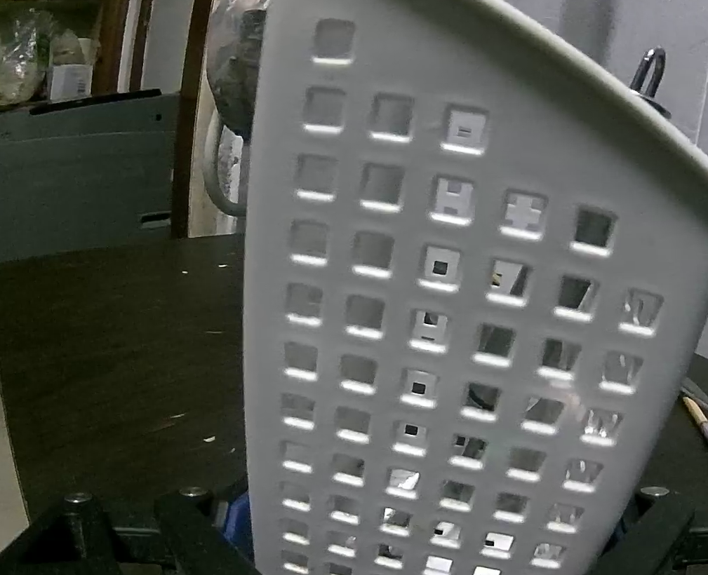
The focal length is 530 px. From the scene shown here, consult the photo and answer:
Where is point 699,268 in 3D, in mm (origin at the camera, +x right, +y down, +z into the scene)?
(48, -4, 63)

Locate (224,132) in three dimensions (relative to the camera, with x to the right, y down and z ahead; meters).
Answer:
(-0.208, -0.244, 0.789)

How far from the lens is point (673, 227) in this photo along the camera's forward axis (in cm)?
6.2

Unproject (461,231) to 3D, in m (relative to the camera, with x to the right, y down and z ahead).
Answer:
(0.015, -0.008, 0.071)

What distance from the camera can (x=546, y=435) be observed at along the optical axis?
7.7 cm

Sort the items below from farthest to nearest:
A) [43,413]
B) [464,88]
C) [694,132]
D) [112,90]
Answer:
1. [112,90]
2. [694,132]
3. [43,413]
4. [464,88]

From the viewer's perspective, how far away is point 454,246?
0.238 feet

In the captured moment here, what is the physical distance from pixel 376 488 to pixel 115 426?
182mm

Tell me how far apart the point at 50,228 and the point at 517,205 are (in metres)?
1.138

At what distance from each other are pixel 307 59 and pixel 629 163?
4.6cm

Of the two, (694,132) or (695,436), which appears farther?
(694,132)

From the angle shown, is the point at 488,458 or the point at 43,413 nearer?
the point at 488,458

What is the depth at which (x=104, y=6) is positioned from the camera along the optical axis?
61.74 inches

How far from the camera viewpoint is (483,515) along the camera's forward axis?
85 mm

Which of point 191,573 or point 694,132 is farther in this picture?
point 694,132

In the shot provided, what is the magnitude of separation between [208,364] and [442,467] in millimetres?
227

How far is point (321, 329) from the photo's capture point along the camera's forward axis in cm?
8.1

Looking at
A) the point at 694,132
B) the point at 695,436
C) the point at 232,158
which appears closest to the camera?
the point at 695,436

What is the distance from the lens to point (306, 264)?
3.08 inches

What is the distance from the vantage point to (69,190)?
38.71 inches

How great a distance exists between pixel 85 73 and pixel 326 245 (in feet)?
6.354

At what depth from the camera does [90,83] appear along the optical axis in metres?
1.602
